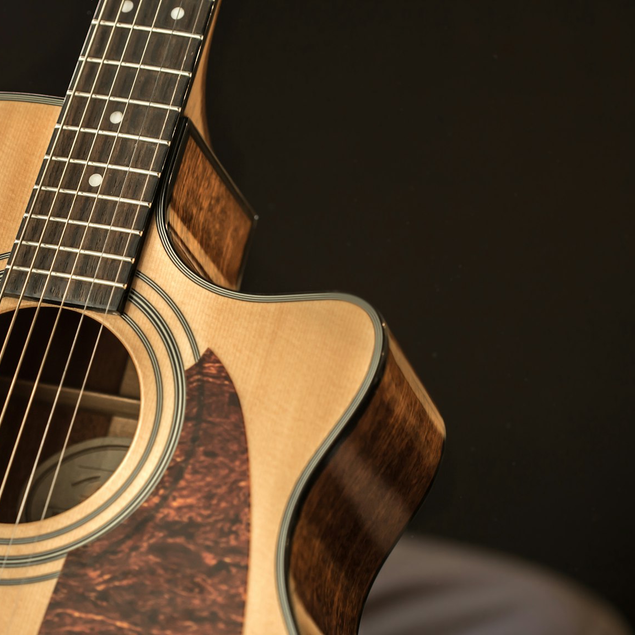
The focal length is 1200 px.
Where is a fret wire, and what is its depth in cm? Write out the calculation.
Pixel: (65, 275)
Edges: (6, 265), (124, 285)
Span in pixels = sqrt((124 - 6)**2 + (285 - 265)**2) = 120 px
Physical span ~ 5.0 cm
Distance = focal length * physical span / span in pixels = 1200 * 5.0 / 120 = 50.0 cm
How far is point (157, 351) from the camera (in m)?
0.482
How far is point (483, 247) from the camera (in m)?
0.750
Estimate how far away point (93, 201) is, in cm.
51.7
